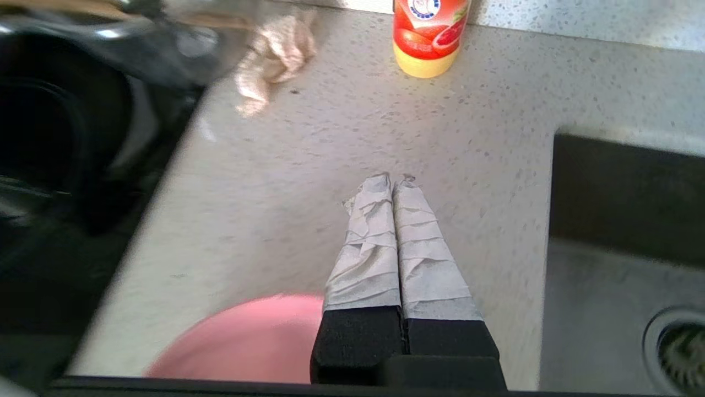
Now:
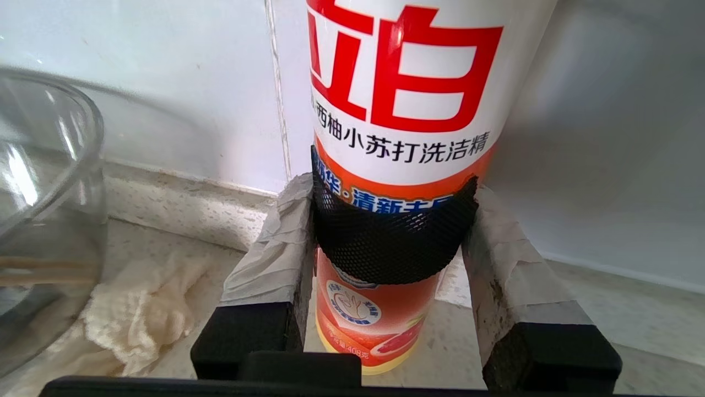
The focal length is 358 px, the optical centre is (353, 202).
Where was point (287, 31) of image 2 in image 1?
out of view
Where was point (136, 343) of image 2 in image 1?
[291, 54]
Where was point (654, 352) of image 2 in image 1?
[613, 42]
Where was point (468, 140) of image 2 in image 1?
out of view
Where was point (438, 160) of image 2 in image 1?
out of view
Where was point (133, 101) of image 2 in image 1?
out of view
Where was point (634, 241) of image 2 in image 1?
out of view
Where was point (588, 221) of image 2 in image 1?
out of view
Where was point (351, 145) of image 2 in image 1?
out of view
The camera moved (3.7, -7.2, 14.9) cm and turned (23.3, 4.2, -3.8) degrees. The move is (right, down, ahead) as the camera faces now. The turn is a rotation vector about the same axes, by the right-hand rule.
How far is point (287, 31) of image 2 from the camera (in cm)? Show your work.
Same point in image 1: out of view, so can't triangulate
Estimated depth ≈ 15.5 cm
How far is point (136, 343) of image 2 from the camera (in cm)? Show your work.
Same point in image 1: (291, 54)
Lens distortion: small
Without the rotation = (291, 54) rotated by (-23.3, -4.2, 3.8) degrees = (274, 202)
Parallax in y = 202 − 343 = -141 px
Pixels from centre = 202 − 202 = 0 px
Depth = (focal length × move down − pixels from centre × move ahead) / parallax = (358 × (-7.2) − 0 × 14.9) / (-141) = (-2577.6 − 0) / (-141) = -2577.6 / (-141) = 18.3 cm
